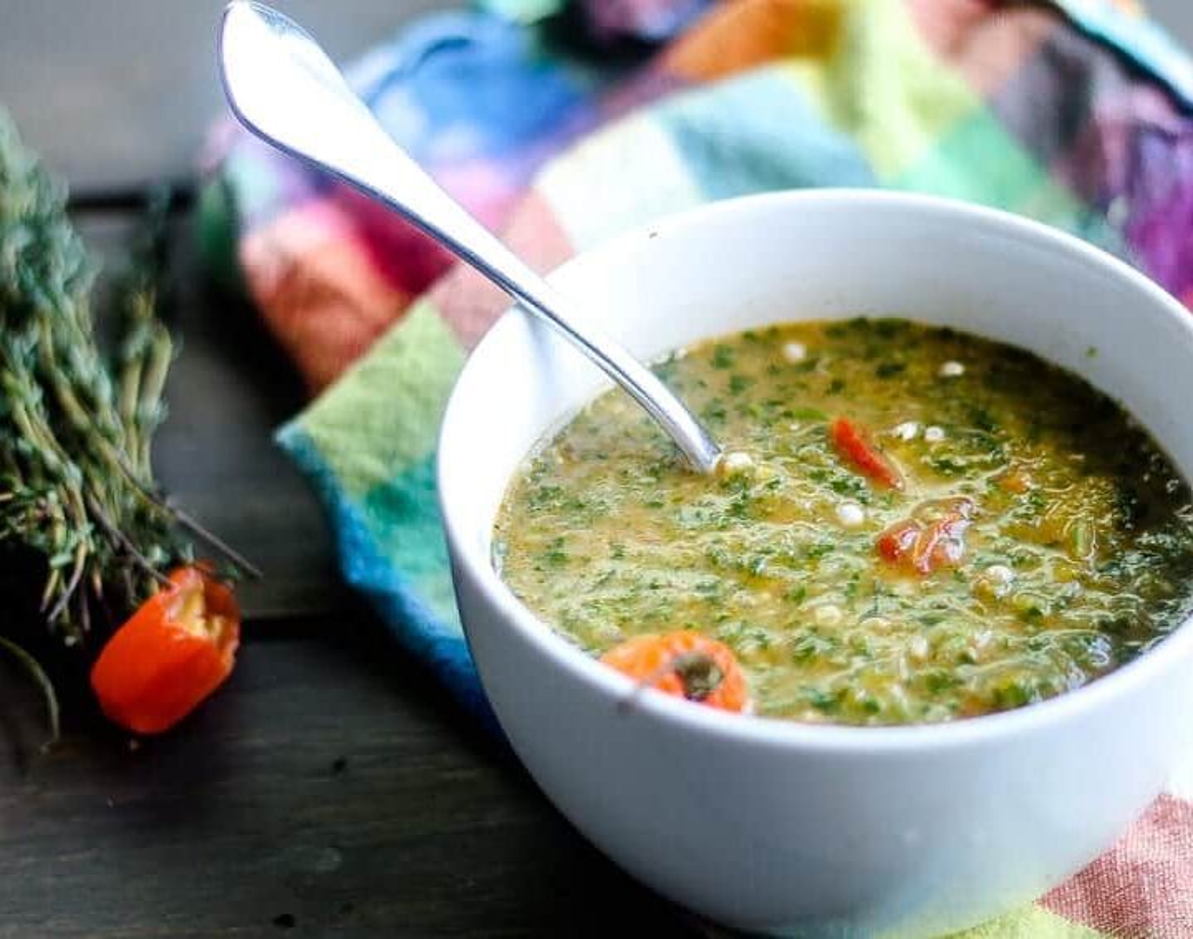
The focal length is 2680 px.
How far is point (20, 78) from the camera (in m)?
0.80
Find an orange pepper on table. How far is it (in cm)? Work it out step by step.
Location: (169, 653)
Opposite edges: (115, 722), (224, 583)
Span in the image = √((224 − 115)² + (722 − 583)²) = 177 px
Physical span ≈ 4.0 cm
Depth = focal length × physical span ÷ span in the image = 2680 × 4.0 ÷ 177 = 60.6 cm
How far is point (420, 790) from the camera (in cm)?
59.7
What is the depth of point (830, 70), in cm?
72.2
